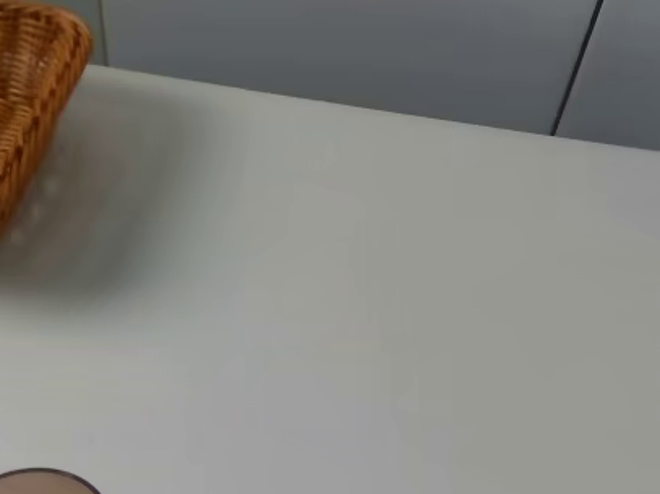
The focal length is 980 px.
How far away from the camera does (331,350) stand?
0.564m

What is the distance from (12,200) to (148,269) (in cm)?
8.8

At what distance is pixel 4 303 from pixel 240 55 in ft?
1.089

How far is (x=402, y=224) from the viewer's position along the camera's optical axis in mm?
633

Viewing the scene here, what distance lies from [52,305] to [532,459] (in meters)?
0.282

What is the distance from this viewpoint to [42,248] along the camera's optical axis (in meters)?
0.591

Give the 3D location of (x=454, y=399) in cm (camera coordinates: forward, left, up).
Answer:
(55.0, -7.0, -8.6)

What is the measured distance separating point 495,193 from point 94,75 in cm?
28.5

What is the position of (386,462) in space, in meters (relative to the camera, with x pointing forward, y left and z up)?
(0.520, -0.030, -0.115)

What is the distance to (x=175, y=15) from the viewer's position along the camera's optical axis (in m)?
0.802

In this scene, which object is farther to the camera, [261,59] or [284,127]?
[261,59]

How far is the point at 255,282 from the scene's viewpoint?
23.24 inches

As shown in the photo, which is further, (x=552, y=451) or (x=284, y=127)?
(x=284, y=127)

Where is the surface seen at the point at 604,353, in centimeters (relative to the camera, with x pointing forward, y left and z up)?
(58.2, -16.3, -6.4)

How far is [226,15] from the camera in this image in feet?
2.596

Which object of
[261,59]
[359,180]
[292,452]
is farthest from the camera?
[261,59]

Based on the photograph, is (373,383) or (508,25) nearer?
(373,383)

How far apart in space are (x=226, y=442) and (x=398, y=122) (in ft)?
0.911

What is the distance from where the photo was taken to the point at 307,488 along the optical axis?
19.93 inches

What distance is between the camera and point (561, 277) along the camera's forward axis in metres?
0.617

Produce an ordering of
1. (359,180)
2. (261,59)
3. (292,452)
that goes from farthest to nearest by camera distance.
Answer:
(261,59) → (359,180) → (292,452)

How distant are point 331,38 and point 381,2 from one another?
5.4 cm

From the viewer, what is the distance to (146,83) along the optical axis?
0.692 metres
